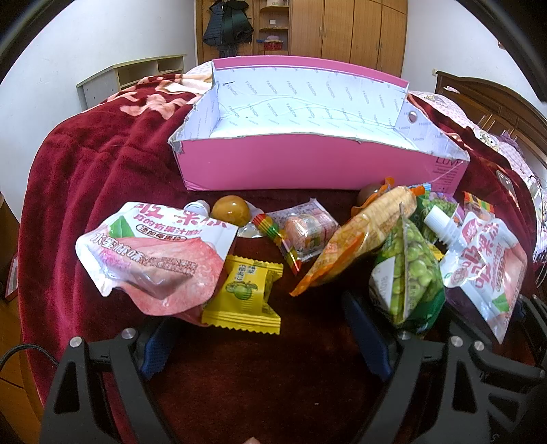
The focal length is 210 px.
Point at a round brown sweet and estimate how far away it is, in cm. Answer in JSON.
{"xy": [230, 208], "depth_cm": 14.2}
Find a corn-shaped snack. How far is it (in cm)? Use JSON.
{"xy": [365, 232], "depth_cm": 9.7}
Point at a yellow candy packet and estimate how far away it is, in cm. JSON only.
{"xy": [240, 306], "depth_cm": 8.5}
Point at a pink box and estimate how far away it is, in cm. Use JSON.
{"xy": [276, 121], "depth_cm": 24.7}
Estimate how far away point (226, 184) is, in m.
0.156
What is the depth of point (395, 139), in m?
0.230
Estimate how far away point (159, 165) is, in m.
0.169
